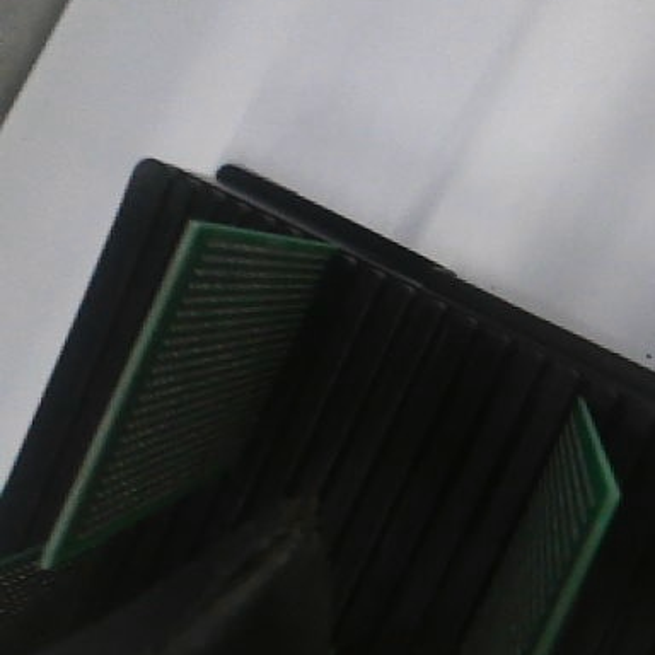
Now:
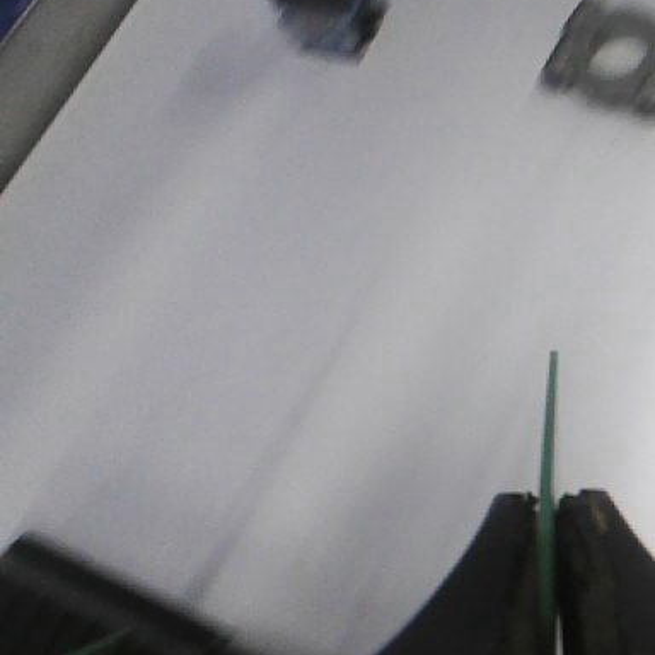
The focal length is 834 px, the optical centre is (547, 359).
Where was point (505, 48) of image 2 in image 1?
out of view
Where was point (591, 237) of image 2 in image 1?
out of view
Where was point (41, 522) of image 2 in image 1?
[243, 155]
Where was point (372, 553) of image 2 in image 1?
[615, 186]
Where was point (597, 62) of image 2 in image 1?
out of view
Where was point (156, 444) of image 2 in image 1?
[359, 64]
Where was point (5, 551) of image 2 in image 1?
[210, 181]
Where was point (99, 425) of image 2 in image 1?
[297, 45]
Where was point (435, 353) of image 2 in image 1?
out of view
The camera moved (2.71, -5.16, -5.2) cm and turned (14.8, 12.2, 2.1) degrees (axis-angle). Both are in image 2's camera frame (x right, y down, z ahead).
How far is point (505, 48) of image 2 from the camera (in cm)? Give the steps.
Same point in image 1: out of view, so can't triangulate
Estimated depth ~ 35.6 cm
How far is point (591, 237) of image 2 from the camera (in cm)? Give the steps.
Same point in image 1: out of view, so can't triangulate
Estimated depth ~ 31.2 cm
